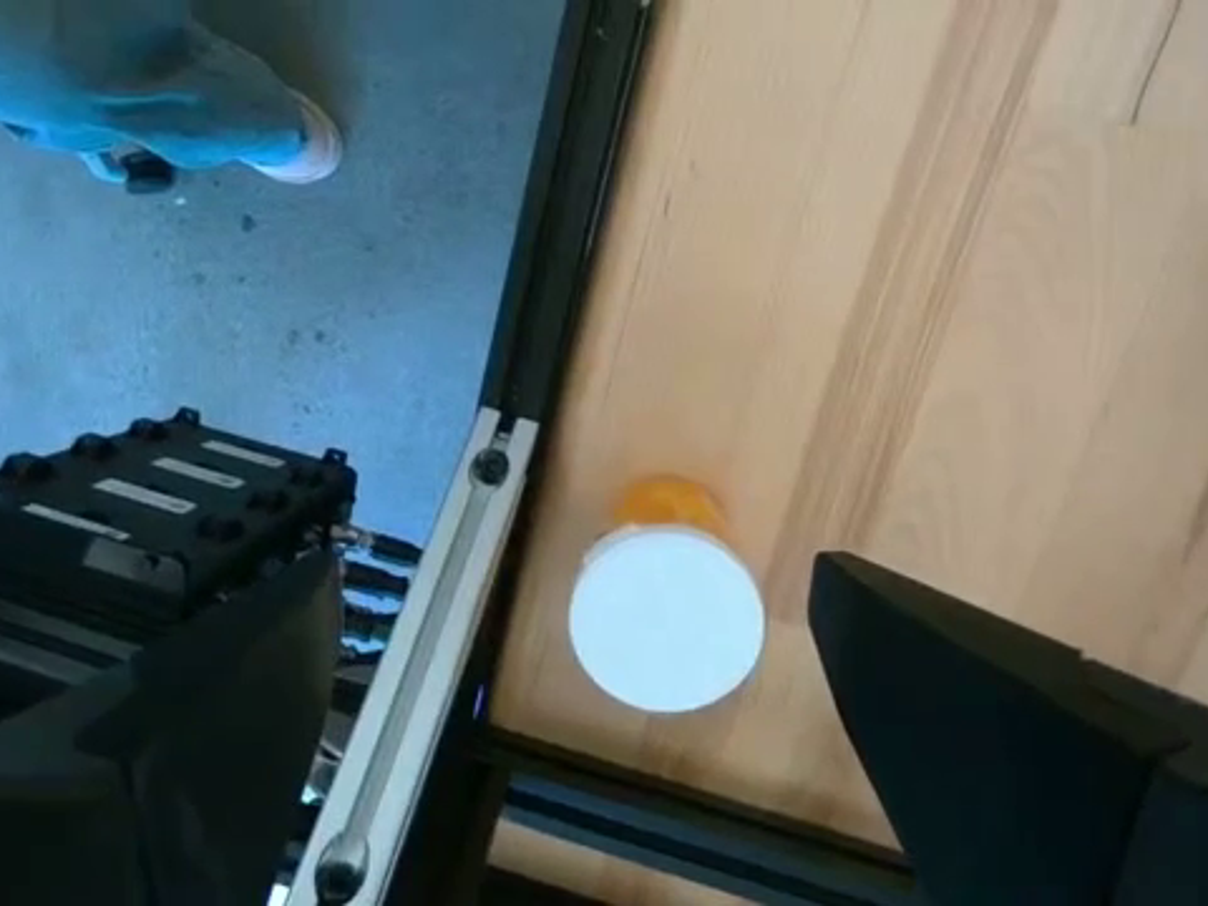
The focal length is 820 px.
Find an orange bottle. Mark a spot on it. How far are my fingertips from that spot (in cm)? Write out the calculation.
Where the fingertips would meet: at (591, 588), depth: about 10.9 cm
Orange bottle: at (665, 605), depth: about 18.6 cm
Forward = object depth - fingertip depth = 18.6 - 10.9 = 7.7 cm
Right of the fingertips: about 2.5 cm
Down from the fingertips: about 1.7 cm
Straight-line distance = sqrt(forward^2 + right^2 + down^2) = sqrt(7.7^2 + 2.5^2 + 1.7^2) = 8.3 cm
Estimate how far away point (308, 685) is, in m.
0.09
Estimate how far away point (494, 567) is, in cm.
23.6
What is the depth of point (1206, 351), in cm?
21.1
